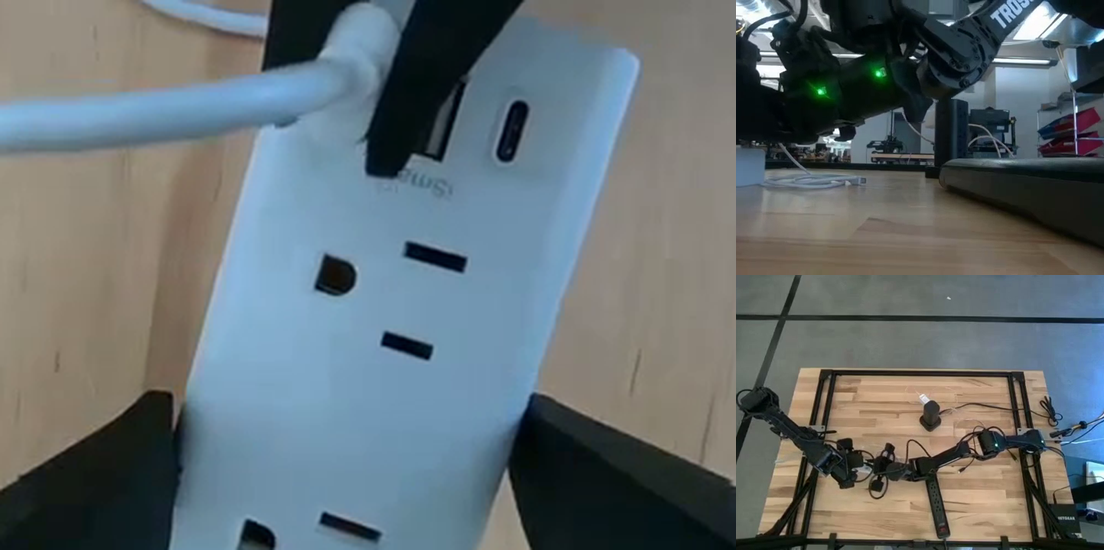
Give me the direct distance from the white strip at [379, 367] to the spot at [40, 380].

8.4 cm

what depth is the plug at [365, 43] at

7.5 cm

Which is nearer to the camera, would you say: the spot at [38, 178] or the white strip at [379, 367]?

the white strip at [379, 367]

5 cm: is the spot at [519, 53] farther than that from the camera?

yes

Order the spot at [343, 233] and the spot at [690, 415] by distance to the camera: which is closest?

the spot at [343, 233]

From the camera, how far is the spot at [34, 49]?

14.2 cm

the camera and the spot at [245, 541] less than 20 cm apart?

yes

